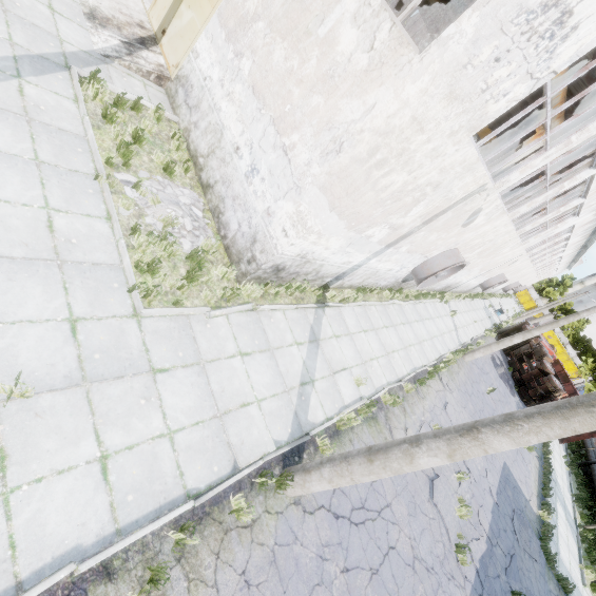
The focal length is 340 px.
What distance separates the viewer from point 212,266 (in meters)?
7.69

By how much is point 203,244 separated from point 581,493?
3470 centimetres

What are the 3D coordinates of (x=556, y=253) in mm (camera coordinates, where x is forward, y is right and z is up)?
(31941, 23660, 4033)

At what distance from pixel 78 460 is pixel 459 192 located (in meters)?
9.02

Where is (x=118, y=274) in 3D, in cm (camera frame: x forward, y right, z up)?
(578, -314, 40)

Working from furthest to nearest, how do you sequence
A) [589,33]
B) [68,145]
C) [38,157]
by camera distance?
1. [68,145]
2. [38,157]
3. [589,33]

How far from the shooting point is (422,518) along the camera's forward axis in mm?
9116

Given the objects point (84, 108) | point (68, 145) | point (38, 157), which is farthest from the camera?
point (84, 108)

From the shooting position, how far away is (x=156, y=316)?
5.95 metres

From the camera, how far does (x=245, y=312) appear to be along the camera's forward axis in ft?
25.5

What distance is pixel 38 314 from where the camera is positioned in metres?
4.55

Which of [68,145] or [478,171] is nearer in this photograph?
[68,145]

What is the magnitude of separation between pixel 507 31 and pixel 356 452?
6.60 metres

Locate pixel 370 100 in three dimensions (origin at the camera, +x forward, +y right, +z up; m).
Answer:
(6.09, 1.28, 3.50)

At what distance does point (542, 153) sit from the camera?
8.50 metres

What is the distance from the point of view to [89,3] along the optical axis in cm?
895

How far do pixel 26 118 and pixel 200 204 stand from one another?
3612mm

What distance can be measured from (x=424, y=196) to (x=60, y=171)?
726 centimetres

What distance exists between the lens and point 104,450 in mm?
4375

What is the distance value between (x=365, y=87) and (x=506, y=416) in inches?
226

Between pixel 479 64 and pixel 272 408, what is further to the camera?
pixel 272 408

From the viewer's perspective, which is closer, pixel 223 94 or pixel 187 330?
pixel 187 330

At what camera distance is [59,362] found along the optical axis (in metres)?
4.47
